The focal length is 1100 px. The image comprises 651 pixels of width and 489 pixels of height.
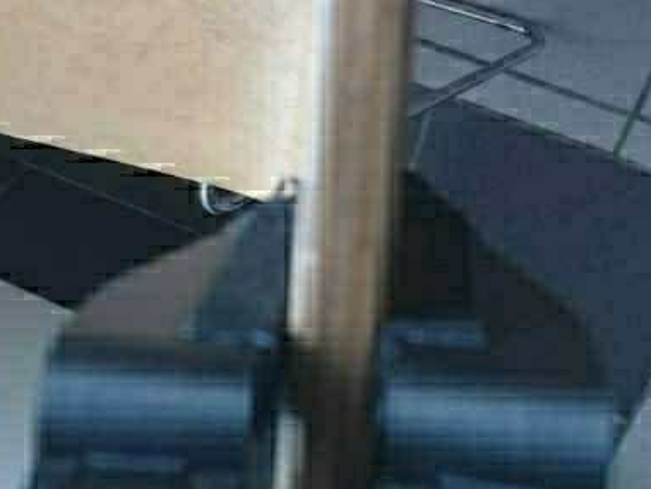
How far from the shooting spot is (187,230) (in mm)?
1167

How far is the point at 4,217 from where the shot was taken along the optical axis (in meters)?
1.11

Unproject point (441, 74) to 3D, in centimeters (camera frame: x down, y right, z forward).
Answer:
(-15.9, 10.8, 103.7)

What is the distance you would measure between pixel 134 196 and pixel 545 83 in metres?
0.44

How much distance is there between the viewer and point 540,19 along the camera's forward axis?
0.99m

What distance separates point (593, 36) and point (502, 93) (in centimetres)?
9.8

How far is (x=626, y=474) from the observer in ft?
4.10

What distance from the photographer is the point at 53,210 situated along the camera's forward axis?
1.14m

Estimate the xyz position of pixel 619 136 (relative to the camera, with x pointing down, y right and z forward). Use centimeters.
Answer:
(-10.0, 27.2, 103.0)

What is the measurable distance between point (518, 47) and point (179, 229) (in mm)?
396

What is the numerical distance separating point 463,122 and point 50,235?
42.4cm

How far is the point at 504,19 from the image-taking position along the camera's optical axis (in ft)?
3.26

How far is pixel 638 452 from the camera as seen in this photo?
1.22 m

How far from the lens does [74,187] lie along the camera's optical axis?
3.826 ft

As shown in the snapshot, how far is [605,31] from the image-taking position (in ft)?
3.23

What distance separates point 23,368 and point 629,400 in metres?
0.60

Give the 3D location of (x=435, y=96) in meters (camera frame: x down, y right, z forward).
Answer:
(-0.139, 0.104, 1.041)

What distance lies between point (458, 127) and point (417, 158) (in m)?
0.06
